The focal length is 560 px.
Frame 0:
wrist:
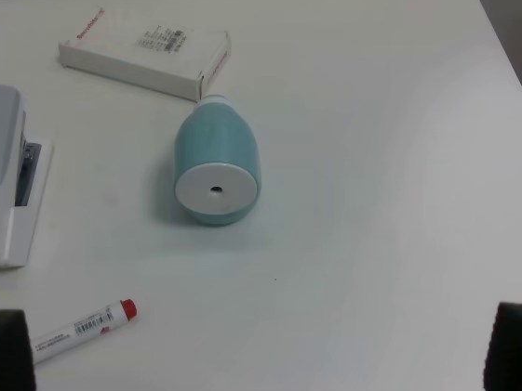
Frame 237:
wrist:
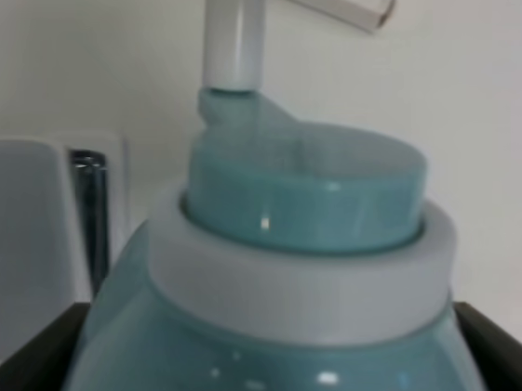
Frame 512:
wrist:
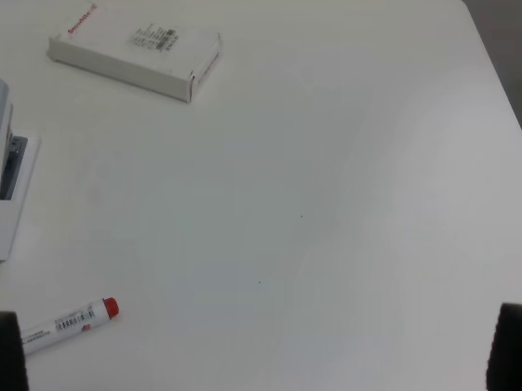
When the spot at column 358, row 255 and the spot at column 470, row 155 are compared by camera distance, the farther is the spot at column 470, row 155.
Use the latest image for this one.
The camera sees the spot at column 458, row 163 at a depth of 50.8 centimeters.
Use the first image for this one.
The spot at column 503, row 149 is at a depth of 50.5 centimeters.
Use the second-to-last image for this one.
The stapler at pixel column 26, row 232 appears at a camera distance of 21.7 centimeters.
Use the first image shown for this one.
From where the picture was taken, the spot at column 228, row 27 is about 61.4 centimeters away.
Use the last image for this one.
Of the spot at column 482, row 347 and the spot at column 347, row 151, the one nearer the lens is the spot at column 482, row 347.
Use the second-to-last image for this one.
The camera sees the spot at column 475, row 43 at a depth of 28.0 centimeters.
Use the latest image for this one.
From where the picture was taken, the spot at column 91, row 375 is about 37.3 centimeters away.
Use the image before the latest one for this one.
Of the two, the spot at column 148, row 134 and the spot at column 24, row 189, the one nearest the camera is the spot at column 24, row 189.
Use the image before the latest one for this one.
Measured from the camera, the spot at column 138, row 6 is 29.4 centimeters away.
